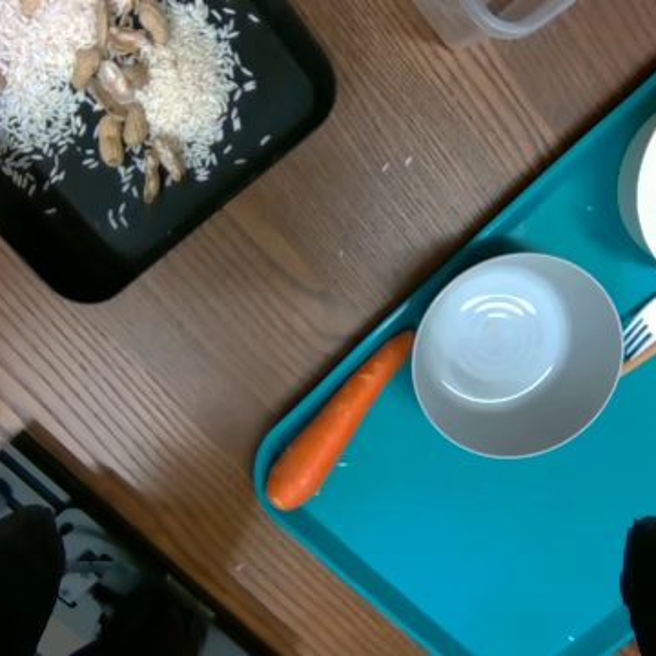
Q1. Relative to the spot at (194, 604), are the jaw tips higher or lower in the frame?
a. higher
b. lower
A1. a

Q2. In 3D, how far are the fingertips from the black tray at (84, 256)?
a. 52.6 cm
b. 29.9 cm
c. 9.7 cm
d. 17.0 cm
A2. b

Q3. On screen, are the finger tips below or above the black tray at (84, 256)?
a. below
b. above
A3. a

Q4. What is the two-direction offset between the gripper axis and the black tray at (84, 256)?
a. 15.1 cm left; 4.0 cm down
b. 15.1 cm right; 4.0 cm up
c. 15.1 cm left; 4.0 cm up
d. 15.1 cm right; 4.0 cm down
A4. a

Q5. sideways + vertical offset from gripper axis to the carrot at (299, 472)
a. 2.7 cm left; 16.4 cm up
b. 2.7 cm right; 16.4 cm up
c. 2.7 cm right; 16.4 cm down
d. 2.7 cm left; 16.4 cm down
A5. d

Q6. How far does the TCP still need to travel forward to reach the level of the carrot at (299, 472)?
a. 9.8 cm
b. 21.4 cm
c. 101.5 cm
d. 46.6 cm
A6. b

